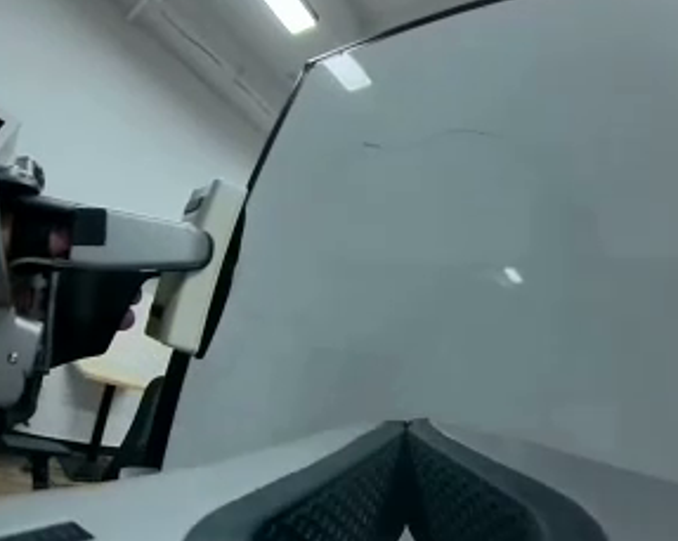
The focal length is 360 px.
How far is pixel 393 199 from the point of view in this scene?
39.4 cm

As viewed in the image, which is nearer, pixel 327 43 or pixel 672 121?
pixel 672 121

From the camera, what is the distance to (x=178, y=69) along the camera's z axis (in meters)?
2.769

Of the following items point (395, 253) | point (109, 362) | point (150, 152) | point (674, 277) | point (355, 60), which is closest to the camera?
point (674, 277)

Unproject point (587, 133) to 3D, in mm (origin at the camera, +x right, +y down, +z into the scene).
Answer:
(231, -130, 269)

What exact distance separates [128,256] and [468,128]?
0.347 m

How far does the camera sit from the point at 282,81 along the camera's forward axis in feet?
10.029

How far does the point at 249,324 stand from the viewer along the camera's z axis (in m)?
0.472

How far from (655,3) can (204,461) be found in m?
0.803

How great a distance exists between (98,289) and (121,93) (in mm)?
3029

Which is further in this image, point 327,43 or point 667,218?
point 327,43

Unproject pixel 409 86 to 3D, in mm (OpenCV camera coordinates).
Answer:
(92, -261, 458)

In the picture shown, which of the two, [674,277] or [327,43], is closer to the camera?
[674,277]

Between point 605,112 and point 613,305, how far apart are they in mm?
197

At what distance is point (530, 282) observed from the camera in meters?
0.264

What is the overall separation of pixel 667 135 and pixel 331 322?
0.378 metres

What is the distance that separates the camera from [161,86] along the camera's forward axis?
2692 mm

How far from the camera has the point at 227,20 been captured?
8.206ft

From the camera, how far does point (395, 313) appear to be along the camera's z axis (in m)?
0.338

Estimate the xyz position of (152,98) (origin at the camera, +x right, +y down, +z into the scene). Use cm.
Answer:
(-155.4, -133.5, 264.3)

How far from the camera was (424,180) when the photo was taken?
1.235ft

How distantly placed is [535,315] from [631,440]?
11.7 cm

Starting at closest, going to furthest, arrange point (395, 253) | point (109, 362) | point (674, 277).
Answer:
point (674, 277) → point (395, 253) → point (109, 362)
